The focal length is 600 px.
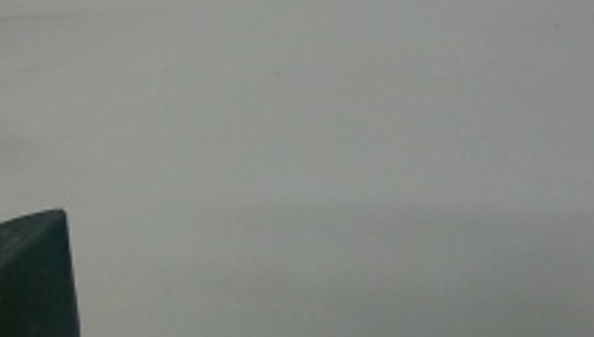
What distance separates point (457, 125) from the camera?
0.602 feet

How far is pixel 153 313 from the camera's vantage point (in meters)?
0.172

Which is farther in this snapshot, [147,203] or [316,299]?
[147,203]

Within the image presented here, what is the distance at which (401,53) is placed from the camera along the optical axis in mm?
206

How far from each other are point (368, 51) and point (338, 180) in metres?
0.054

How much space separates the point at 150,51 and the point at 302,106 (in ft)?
0.244

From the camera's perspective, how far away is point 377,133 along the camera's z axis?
0.189 meters

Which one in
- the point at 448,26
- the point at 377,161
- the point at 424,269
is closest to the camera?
the point at 424,269

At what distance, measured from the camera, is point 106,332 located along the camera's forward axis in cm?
17.2

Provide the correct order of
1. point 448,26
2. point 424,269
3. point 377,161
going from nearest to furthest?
point 424,269 < point 377,161 < point 448,26

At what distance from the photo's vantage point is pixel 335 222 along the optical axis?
17.4cm

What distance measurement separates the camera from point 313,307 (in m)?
0.161

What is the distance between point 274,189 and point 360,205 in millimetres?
28

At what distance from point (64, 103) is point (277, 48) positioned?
0.086 m

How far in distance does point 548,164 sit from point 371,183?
0.164 feet

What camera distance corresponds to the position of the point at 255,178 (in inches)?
7.51

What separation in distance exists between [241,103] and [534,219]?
104 millimetres

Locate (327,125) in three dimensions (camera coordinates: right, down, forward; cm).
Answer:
(1.0, -1.4, 19.6)

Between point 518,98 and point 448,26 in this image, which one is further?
point 448,26

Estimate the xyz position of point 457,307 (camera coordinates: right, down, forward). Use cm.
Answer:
(4.1, 3.6, 15.1)

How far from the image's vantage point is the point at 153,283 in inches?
6.99

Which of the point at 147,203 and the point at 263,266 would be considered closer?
the point at 263,266

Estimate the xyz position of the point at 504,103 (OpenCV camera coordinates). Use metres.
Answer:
(0.063, -0.020, 0.184)
